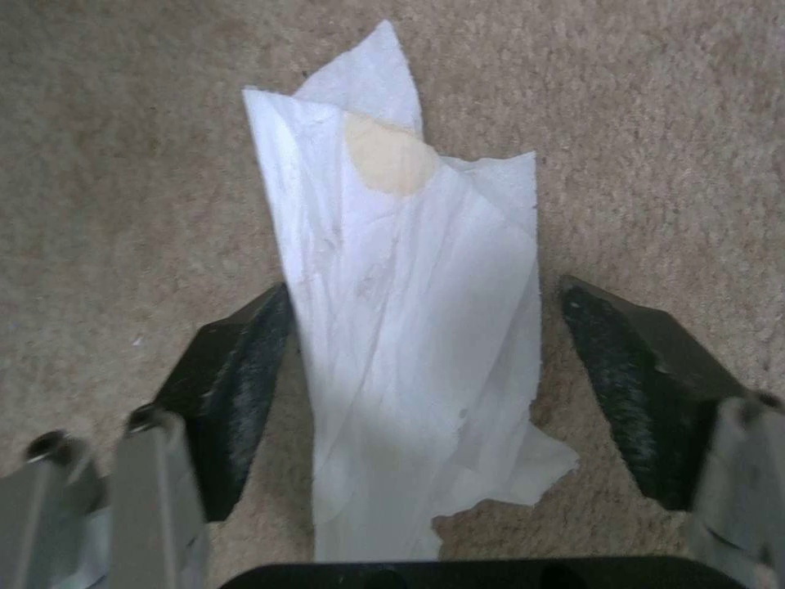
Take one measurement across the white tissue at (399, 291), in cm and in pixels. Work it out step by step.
True size ≈ 8.0 cm
Edge pixels: (294, 308), (538, 270)
Apparent size = sqrt((538 - 294)^2 + (308 - 270)^2) = 247 px
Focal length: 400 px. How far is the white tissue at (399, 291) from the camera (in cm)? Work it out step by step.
Depth = focal length * true size / apparent size = 400 * 8.0 / 247 = 13.0 cm
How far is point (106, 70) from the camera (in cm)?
13.4
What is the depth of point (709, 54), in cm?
12.9
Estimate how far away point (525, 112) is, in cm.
13.3
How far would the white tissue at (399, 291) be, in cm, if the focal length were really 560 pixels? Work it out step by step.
Depth = focal length * true size / apparent size = 560 * 8.0 / 247 = 18.1 cm
